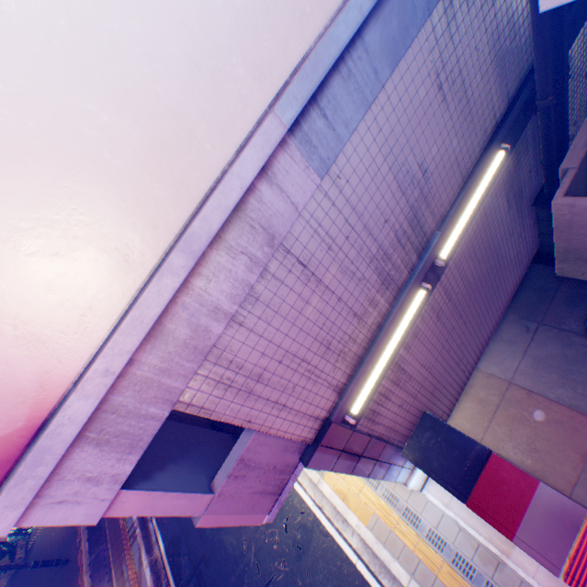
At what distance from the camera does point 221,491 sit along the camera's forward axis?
10.5ft

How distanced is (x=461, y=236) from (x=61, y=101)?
514cm

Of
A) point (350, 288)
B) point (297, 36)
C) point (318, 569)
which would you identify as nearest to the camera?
point (297, 36)

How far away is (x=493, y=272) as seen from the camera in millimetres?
6127

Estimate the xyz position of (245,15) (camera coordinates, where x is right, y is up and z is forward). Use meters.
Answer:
(-0.33, 1.94, 2.05)

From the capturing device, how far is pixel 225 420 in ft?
9.56

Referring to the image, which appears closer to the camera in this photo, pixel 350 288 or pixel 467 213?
pixel 350 288

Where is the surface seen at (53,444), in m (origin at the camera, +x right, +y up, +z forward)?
(-1.61, -1.01, 1.97)

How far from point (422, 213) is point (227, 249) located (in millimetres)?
2870

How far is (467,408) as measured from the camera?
22.1ft

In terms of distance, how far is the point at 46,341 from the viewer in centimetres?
187

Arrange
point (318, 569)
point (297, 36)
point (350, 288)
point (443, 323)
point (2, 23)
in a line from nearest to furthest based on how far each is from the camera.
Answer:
point (2, 23) < point (297, 36) < point (350, 288) < point (443, 323) < point (318, 569)

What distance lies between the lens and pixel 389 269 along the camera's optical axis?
3.89 meters

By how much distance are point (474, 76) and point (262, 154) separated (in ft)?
11.6

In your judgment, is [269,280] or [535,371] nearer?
[269,280]

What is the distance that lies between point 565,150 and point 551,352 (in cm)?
409

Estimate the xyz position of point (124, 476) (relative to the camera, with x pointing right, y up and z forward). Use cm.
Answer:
(-139, -150, 242)

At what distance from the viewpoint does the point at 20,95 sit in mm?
1528

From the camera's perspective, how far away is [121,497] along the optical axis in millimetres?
2539

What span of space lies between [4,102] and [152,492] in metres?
3.06

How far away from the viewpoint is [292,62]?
2.34 m

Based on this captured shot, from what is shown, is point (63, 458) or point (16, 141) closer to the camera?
point (16, 141)

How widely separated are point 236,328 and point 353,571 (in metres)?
7.53
